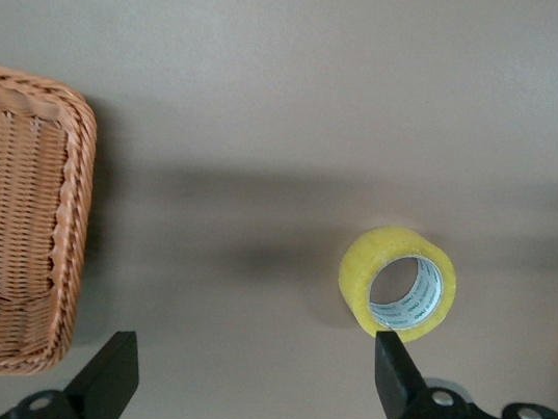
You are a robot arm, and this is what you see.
up or down in the image to move the gripper away from the brown basket at (20,128)?
1. down
2. up
1.
Given the brown basket at (20,128), is the tape left or right of it in the image?
1. right
2. left
1.
Would a 100 mm advance of the gripper push its fingertips past the spot where they're even with the brown basket at (20,128)?
1. No
2. Yes
1.
To head to the brown basket at (20,128), should the tape move down or up in the image?
1. up
2. down
1.
